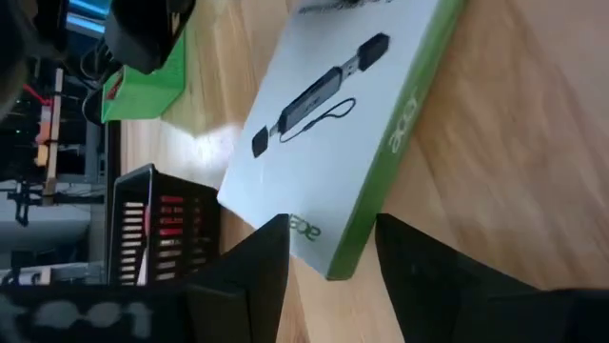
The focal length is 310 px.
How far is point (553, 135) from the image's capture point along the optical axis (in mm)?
86

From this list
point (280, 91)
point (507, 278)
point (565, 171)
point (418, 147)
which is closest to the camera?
point (507, 278)

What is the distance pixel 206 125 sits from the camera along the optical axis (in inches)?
10.60

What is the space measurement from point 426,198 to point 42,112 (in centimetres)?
397.2

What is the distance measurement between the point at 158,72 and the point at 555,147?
308 millimetres

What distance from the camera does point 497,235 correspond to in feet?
0.311

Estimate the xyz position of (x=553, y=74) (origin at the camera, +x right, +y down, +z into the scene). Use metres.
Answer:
(0.071, -0.029, 0.087)

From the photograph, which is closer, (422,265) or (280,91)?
(422,265)

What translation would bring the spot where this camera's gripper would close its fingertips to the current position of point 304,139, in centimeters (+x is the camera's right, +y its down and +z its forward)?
(-1.1, -3.4, 2.0)

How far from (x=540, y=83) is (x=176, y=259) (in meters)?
0.206

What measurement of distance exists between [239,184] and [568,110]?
132 mm

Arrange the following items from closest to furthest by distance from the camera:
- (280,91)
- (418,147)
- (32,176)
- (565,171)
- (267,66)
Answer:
1. (565,171)
2. (418,147)
3. (280,91)
4. (267,66)
5. (32,176)

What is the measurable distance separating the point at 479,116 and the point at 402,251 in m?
0.054

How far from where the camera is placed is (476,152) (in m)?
0.101

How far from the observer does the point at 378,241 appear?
102mm

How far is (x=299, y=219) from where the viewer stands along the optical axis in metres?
0.121

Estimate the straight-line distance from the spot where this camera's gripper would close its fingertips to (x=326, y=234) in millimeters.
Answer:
4

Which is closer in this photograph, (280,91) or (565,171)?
(565,171)

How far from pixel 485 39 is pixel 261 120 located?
10.0cm

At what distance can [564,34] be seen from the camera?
8.6 centimetres

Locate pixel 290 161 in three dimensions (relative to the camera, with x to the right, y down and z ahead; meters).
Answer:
(-0.007, -0.006, 0.133)

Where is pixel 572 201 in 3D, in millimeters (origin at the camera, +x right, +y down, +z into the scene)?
(71, 7, 82)

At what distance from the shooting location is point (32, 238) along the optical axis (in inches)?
142.02

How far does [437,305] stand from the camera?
2.60 inches

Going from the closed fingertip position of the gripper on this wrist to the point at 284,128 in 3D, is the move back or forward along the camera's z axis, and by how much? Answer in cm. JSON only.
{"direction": "forward", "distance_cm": 3.1}

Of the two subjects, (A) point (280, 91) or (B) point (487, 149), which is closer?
(B) point (487, 149)

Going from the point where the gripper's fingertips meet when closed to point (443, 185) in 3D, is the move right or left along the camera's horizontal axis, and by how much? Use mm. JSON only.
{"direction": "right", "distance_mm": 38}
